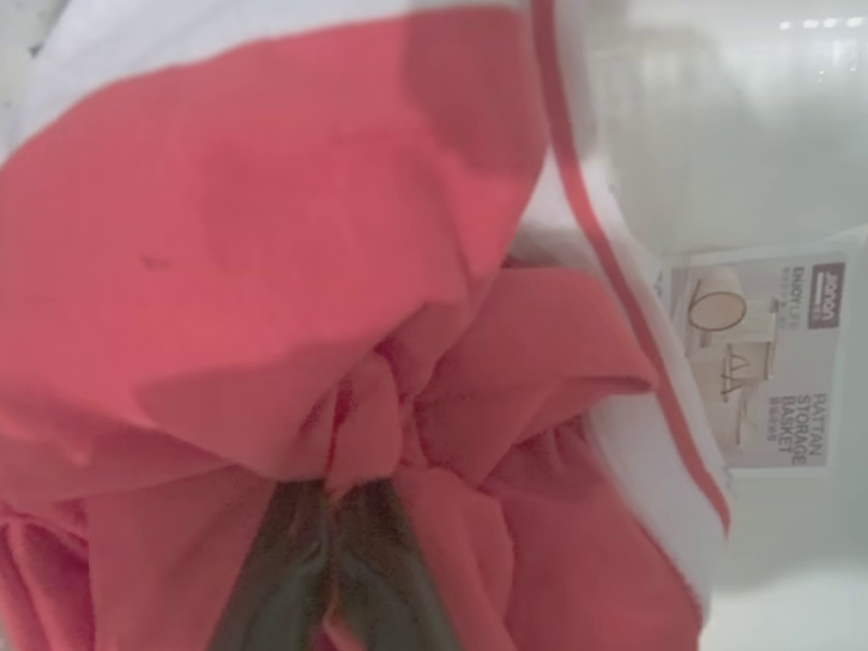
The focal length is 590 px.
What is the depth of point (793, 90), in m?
0.13
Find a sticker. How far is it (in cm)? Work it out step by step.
Position in the image: (771, 356)
Edge pixels: (760, 247), (796, 470)
Size in the image = sqrt((796 - 760)^2 + (470 - 247)^2) = 226 px
True size ≈ 6.1 cm
Depth = focal length * true size / size in the image = 590 * 6.1 / 226 = 15.9 cm
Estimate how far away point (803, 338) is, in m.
0.15
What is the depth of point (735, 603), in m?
0.17
